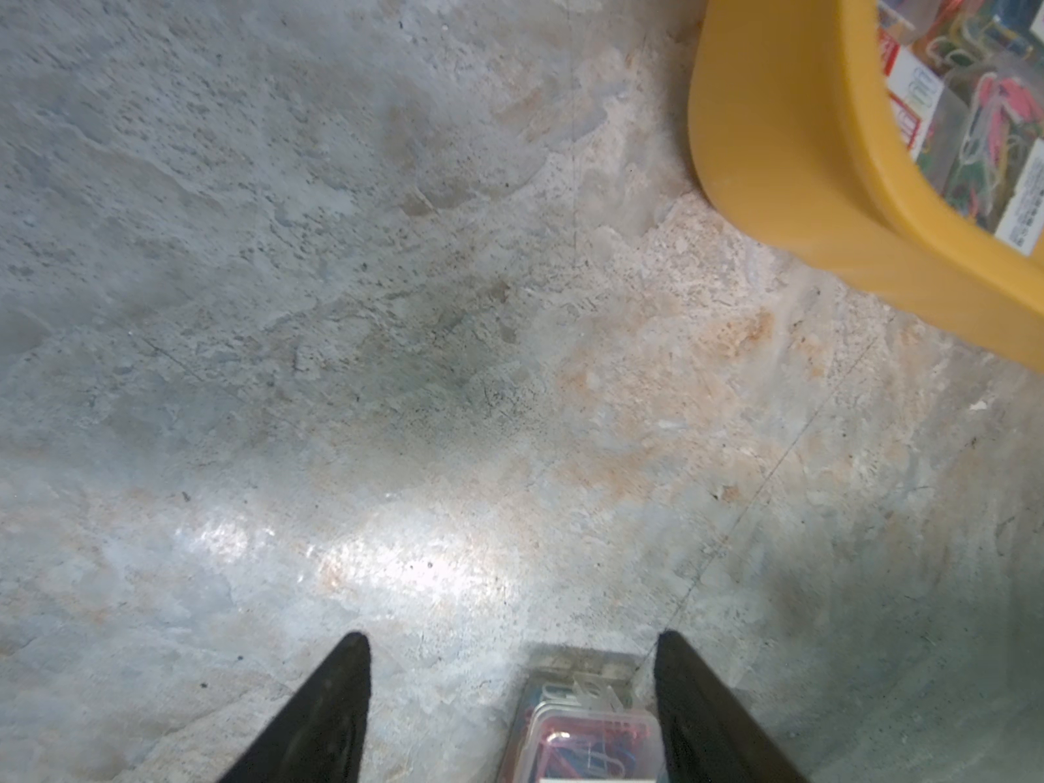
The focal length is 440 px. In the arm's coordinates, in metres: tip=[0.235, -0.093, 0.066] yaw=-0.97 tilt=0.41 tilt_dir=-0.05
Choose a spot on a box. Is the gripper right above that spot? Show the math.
Box: at (585, 735)
Going straight down, the gripper lands at: (467, 531)
Gap right in the picture ≈ 0.042 m
Gap up in the picture ≈ -0.075 m
Picture right, in the arm's axes = (cos(yaw), sin(yaw)) = (cos(-0.97), sin(-0.97)) = (0.565, -0.825)
Picture up, in the arm's axes = (-sin(yaw), cos(yaw)) = (0.825, 0.565)
Move = gap right × picture right + gap up × picture up = 0.042 × (0.565, -0.825) + (-0.075) × (0.825, 0.565) = (-0.038, -0.077) m
Goal = tip + move = (0.235, -0.093) + (-0.038, -0.077) = (0.197, -0.170) m
Distance to move = √((-0.038)² + (-0.077)²) = 0.086 m
Lined up (within 0.02 m)? 0.086 ≥ 0.02, so no
